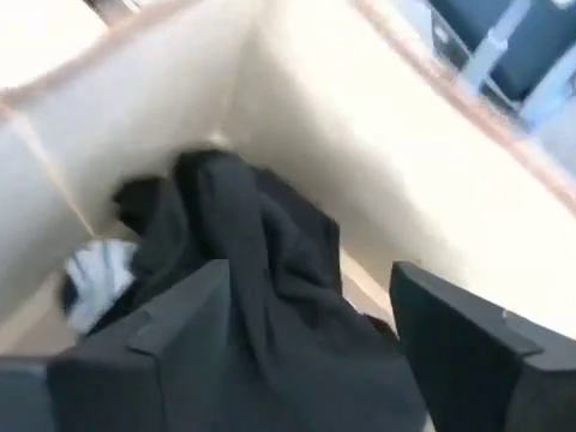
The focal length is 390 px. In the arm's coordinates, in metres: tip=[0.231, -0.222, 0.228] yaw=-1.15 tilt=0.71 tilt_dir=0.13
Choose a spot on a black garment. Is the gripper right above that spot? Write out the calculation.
Black garment: at (252, 228)
Where the gripper would land: (264, 302)
Error right in the image ≈ -0.006 m
Error up in the image ≈ 0.030 m
Image right, in the arm's axes = (cos(yaw), sin(yaw)) = (cos(-1.15), sin(-1.15)) = (0.408, -0.913)
Image up, in the arm's axes = (-sin(yaw), cos(yaw)) = (0.913, 0.408)
Move = error right · image right + error up · image up = -0.006 · (0.408, -0.913) + 0.030 · (0.913, 0.408) = (0.025, 0.018) m
Goal = tip + move = (0.231, -0.222) + (0.025, 0.018) = (0.256, -0.204) m
Length of the move = √(0.025² + 0.018²) = 0.031 m
Lined up (within 0.02 m)? 0.031 ≥ 0.02, so no
